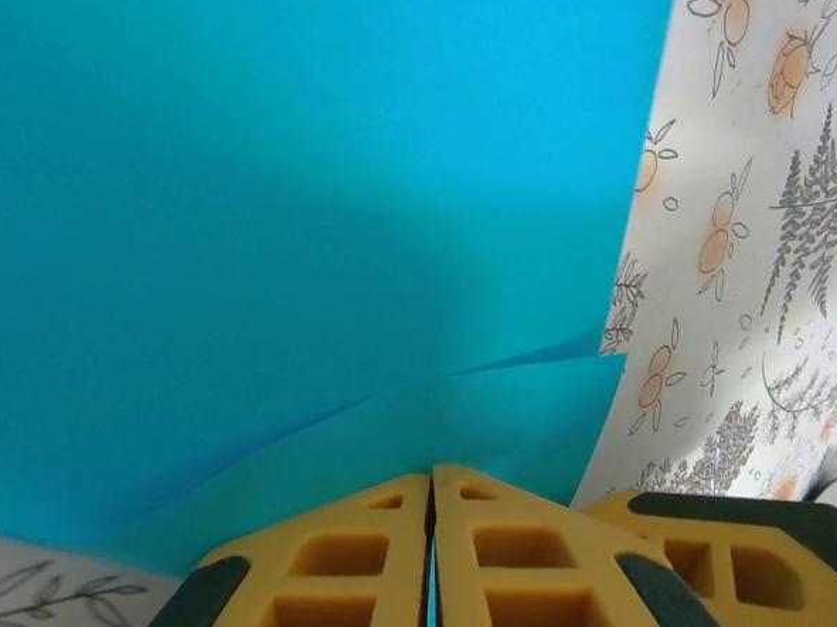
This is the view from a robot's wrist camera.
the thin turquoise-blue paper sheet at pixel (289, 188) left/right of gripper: left
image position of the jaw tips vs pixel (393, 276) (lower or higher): lower
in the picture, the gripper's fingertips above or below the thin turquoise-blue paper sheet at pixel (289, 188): below
